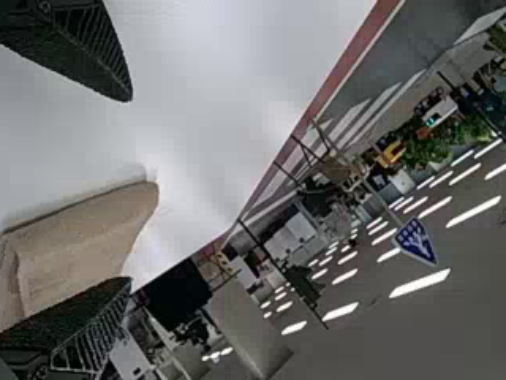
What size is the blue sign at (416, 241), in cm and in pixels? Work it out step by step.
True span ~ 43.8 cm
Edge pixels: (403, 228), (435, 261)
Apparent span = sqrt((435 - 403)**2 + (261 - 228)**2) = 46 px
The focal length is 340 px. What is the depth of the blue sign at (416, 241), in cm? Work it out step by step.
Depth = focal length * true span / apparent span = 340 * 43.8 / 46 = 323.7 cm
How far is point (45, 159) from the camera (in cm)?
29.0
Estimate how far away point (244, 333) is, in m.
6.401
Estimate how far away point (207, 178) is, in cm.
60.3
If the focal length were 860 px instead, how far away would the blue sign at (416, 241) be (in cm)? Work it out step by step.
Depth = focal length * true span / apparent span = 860 * 43.8 / 46 = 818.9 cm
